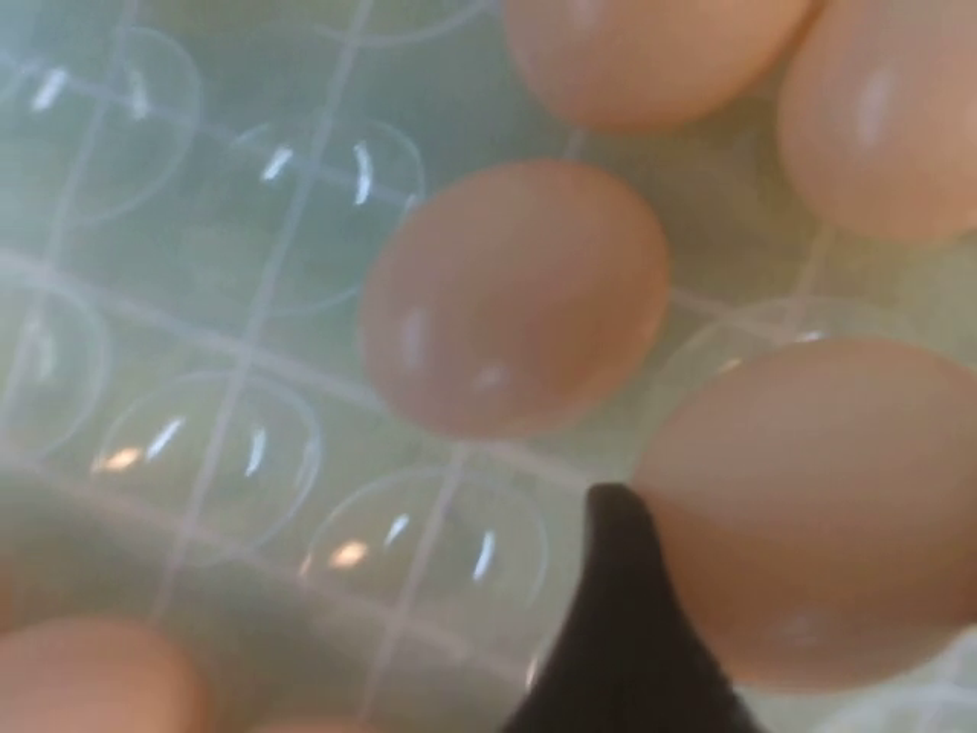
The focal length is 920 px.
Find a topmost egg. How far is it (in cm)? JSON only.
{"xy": [612, 64], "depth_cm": 13.8}
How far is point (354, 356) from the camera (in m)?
0.181
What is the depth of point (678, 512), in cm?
10.8
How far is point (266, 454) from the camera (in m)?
0.185
